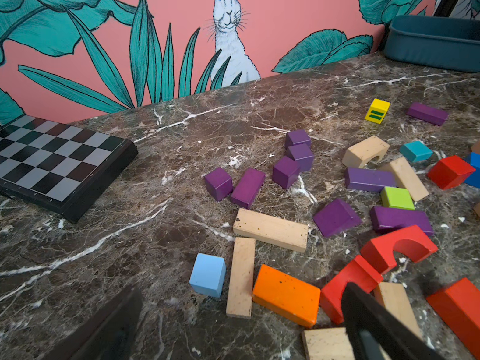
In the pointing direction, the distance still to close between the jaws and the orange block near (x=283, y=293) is 0.063 meters.
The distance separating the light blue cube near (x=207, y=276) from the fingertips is 0.121 meters.
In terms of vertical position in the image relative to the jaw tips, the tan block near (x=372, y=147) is further up.
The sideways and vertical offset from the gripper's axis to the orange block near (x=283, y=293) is 0.040 meters to the right and 0.090 meters down.
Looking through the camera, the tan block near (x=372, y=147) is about 0.309 meters away.
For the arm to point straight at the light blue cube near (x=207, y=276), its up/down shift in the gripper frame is 0.086 meters down.
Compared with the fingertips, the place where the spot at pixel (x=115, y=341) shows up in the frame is lower.
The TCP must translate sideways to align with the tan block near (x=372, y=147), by 0.200 meters to the right.
